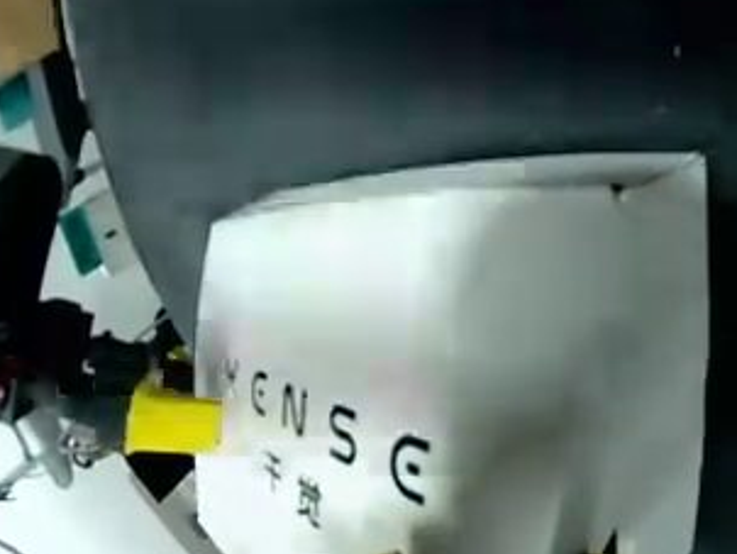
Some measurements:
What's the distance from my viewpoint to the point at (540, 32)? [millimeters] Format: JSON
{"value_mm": 119}
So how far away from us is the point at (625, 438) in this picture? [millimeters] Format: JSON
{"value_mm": 90}
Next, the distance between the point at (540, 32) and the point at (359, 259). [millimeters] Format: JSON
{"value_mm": 77}
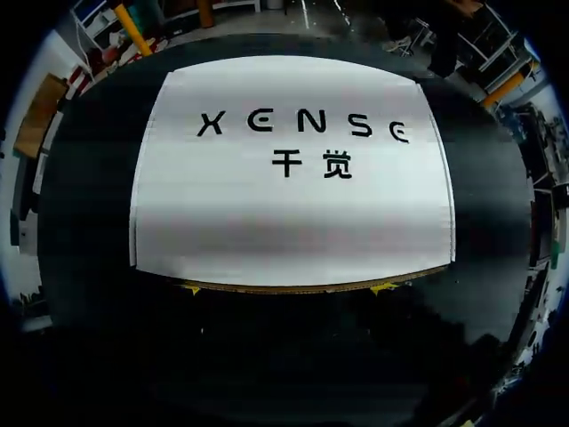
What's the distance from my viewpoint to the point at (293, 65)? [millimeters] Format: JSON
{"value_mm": 84}
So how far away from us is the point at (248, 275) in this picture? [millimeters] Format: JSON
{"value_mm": 70}
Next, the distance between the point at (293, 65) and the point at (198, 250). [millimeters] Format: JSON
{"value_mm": 107}
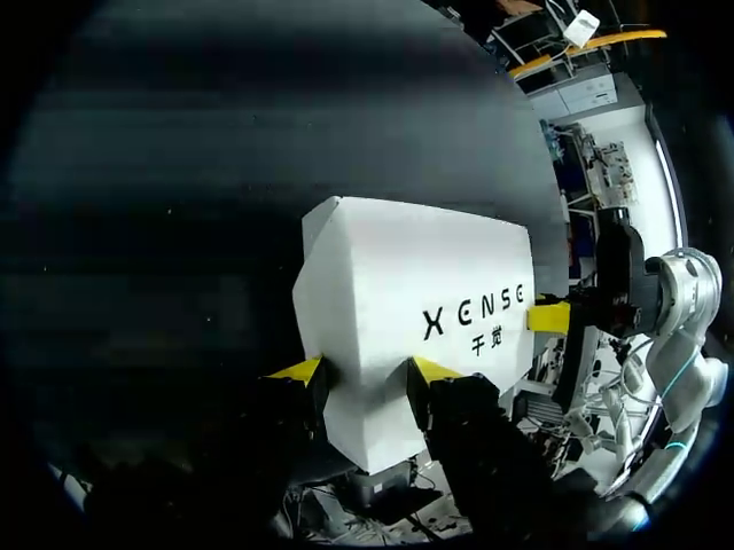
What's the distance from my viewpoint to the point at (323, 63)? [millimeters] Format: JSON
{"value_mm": 133}
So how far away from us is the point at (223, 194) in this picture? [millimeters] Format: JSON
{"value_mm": 101}
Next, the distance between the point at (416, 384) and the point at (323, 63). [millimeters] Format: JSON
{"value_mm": 216}
